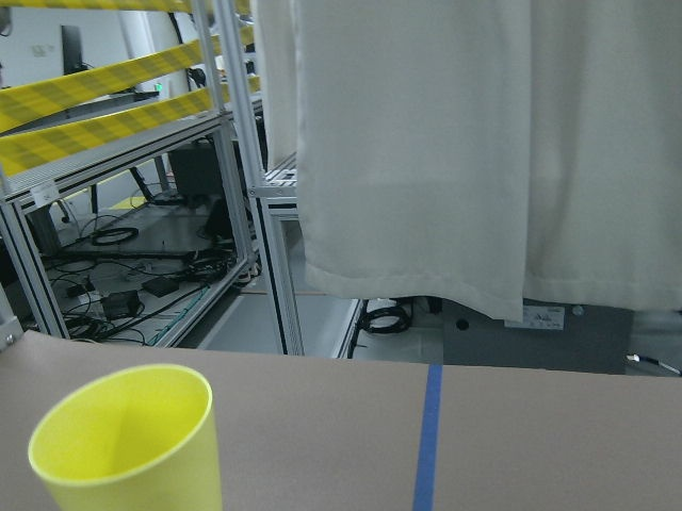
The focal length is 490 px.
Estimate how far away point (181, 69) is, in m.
1.94
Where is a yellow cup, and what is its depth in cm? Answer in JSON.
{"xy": [126, 444], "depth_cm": 25.0}
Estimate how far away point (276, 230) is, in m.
1.03
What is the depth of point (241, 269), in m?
2.38
